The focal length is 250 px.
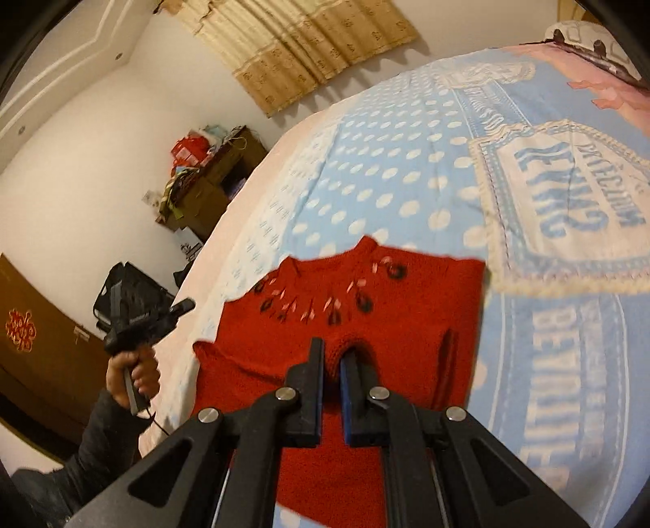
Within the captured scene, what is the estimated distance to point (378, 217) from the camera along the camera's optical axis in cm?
35.5

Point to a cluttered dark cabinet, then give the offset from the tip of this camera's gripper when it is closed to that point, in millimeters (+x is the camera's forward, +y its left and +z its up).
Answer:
(202, 178), offset (1620, 1033, 865)

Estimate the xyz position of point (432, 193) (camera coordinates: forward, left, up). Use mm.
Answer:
(310, -144, 120)

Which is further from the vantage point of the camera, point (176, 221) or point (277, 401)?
point (176, 221)

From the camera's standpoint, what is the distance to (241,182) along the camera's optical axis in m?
2.142

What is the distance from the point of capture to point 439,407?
0.154 meters

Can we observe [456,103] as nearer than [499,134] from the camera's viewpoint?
No

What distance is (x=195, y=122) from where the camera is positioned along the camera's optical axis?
2.155m

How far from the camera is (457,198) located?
0.277 metres

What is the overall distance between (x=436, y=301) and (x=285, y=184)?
603mm

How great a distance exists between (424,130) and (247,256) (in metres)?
0.486

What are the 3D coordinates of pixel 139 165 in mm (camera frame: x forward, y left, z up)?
(1718, 1846, 1117)

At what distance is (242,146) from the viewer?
208.8 centimetres

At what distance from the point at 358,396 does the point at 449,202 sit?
0.938 ft

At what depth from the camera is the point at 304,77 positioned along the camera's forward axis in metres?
1.561

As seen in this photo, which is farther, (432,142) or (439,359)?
(432,142)

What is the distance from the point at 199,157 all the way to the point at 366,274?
2.484 metres

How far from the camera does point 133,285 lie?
62.65 inches
